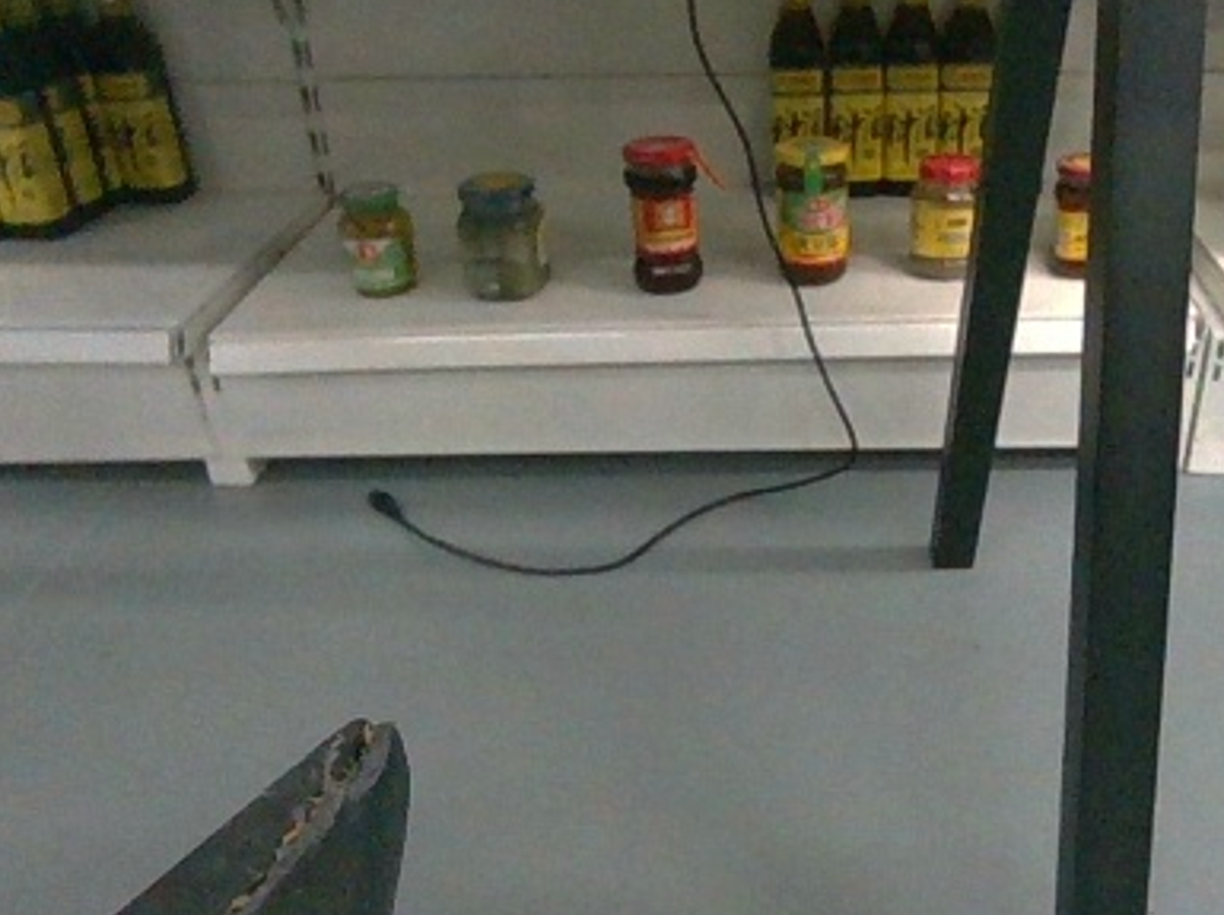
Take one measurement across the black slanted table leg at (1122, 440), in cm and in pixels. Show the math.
Physical span ≈ 3.9 cm
Edge pixels: (1082, 438), (1177, 443)
Apparent span = √((1177 − 1082)² + (443 − 438)²) = 95 px
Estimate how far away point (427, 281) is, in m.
1.23
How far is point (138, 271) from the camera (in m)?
1.25
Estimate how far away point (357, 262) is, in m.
1.19
